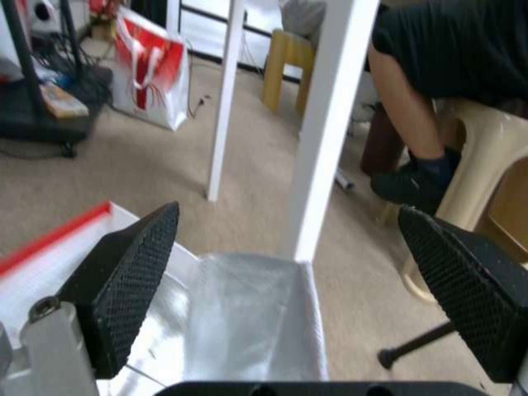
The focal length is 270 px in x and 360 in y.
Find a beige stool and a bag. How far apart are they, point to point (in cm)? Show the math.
Beige stool: pixel (290, 48), depth ~ 181.2 cm
Bag: pixel (151, 75), depth ~ 111.9 cm
Gap in the image plane ~ 75.0 cm
Depth gap = 181.2 - 111.9 = 69.3 cm
Distance = sqrt(gap in the image plane**2 + depth gap**2) = sqrt(75.0**2 + 69.3**2) = 102.1 cm
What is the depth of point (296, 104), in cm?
220.3
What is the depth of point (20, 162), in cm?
76.1
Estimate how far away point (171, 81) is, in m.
1.15
